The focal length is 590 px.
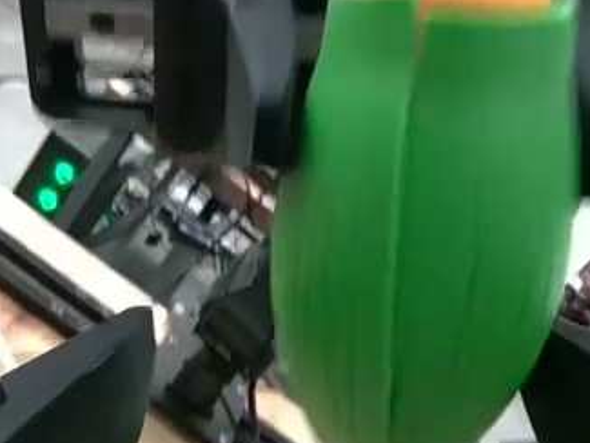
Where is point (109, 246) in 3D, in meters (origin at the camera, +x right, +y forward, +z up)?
(-0.743, 2.352, -0.099)

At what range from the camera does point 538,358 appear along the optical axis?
0.10 metres

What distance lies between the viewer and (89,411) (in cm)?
7.7

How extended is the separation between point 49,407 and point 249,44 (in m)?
0.06

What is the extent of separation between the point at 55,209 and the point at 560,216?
7.029ft

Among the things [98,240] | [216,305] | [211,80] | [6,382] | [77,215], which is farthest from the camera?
[98,240]

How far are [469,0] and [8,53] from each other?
4.32 meters

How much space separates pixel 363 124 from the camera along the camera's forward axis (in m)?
0.08

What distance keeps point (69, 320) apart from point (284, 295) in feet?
2.02

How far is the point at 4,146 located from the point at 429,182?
10.202 feet

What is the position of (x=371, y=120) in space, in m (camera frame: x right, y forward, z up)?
(0.010, 0.076, 0.013)

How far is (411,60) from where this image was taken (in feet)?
0.24

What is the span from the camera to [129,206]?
2412 millimetres

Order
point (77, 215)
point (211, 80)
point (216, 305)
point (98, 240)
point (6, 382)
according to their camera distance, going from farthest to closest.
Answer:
point (98, 240) → point (77, 215) → point (216, 305) → point (211, 80) → point (6, 382)

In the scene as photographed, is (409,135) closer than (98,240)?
Yes

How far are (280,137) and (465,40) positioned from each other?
0.03m

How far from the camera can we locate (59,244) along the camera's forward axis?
773 millimetres

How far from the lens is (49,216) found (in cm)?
204.2

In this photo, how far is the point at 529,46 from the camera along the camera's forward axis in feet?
0.24

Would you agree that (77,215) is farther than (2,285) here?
Yes

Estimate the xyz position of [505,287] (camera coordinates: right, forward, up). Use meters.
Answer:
(0.028, 0.078, -0.009)

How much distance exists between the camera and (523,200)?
76mm

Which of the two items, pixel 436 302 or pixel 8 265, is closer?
pixel 436 302
